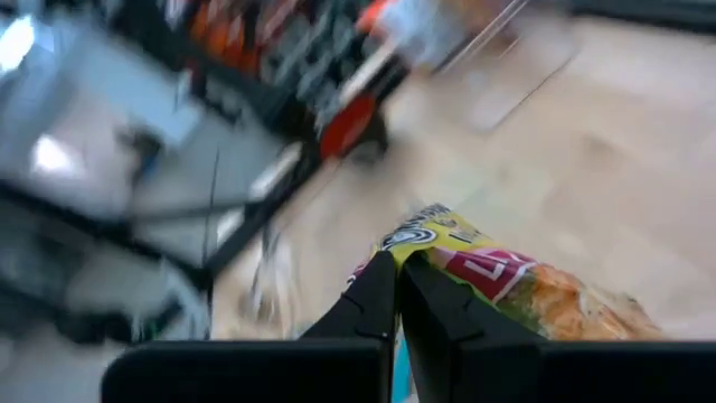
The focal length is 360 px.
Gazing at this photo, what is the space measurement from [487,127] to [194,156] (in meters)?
4.995

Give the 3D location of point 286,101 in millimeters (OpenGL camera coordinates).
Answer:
(-120, 168, -594)

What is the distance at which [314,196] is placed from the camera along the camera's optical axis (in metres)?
0.643

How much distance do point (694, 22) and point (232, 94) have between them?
56.2 centimetres

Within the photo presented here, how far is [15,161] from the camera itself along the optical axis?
4331 mm

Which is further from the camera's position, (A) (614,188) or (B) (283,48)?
(B) (283,48)

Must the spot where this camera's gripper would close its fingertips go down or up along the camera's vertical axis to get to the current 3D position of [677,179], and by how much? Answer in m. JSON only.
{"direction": "up", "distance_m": 0.036}

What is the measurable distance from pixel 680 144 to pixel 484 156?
170 mm

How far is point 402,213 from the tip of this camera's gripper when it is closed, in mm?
350

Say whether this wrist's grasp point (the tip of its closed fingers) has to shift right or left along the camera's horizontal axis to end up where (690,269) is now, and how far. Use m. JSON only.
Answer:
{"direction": "right", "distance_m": 0.201}

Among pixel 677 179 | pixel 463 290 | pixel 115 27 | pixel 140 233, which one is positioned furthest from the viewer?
pixel 140 233

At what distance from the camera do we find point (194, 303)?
0.675 metres

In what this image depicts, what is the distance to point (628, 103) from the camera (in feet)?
1.038

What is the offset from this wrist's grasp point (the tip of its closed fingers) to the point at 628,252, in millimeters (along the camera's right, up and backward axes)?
(183, -17, -149)

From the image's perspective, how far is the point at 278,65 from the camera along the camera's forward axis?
2085 mm

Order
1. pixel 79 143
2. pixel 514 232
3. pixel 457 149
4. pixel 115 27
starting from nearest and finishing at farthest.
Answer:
pixel 514 232 → pixel 457 149 → pixel 115 27 → pixel 79 143

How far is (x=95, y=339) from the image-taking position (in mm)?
727

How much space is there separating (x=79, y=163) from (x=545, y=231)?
565.5 cm

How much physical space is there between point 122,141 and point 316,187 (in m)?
5.016

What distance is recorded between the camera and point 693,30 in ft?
1.002

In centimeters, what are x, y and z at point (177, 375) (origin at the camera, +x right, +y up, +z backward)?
(-1.8, -1.7, -3.5)

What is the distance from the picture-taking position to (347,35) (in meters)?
2.046

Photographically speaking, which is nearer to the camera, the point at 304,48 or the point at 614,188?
the point at 614,188

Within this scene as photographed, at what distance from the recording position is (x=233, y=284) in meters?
0.690

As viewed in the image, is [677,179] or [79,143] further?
[79,143]

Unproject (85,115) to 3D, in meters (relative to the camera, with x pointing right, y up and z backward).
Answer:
(-3.356, 1.073, -4.384)

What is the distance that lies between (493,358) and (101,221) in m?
0.730
